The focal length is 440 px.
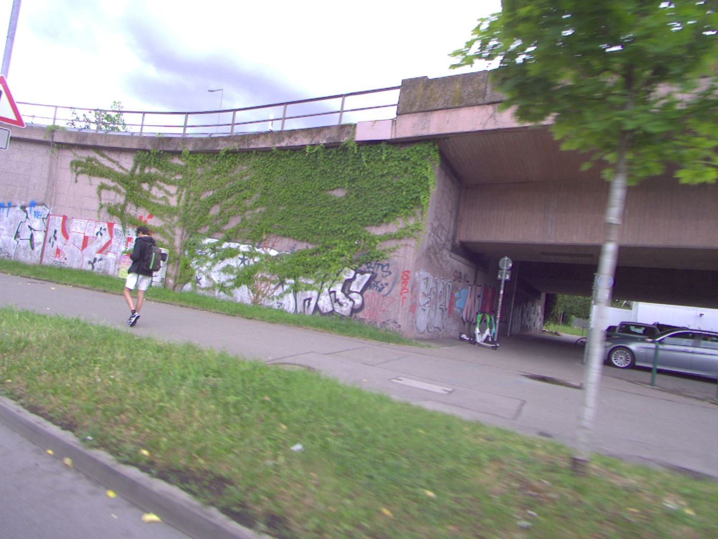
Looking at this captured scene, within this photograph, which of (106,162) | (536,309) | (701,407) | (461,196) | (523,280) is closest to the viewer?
(701,407)

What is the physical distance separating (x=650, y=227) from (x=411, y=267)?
7.18 metres

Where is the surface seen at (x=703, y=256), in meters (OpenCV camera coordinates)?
(10.53, -0.37, 13.63)

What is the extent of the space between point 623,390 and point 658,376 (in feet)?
14.3

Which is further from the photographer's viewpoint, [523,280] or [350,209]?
[523,280]

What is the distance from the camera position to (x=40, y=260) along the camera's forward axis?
18.4m

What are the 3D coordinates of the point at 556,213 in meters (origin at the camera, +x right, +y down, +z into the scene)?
(6.39, -1.75, 14.47)

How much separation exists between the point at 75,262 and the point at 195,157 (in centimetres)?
674

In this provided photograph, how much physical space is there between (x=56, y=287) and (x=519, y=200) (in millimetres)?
14998

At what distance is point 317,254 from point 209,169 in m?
5.80

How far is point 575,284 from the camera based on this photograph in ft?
89.1

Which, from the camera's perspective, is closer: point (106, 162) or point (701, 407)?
point (701, 407)

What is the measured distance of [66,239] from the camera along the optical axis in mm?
18215

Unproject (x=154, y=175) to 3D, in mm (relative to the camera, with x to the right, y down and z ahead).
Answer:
(-8072, -3535, 17465)

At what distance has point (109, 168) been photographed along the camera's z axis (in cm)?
1802

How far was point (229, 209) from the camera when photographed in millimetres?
16050

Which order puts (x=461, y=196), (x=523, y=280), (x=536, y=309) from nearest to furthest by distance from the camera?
(x=461, y=196) → (x=523, y=280) → (x=536, y=309)

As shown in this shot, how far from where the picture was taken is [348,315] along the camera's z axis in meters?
13.4

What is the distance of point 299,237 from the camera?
14.6m

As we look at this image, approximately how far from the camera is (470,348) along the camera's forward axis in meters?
13.2

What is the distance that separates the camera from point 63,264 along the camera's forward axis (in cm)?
1820

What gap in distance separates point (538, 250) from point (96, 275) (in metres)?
16.4
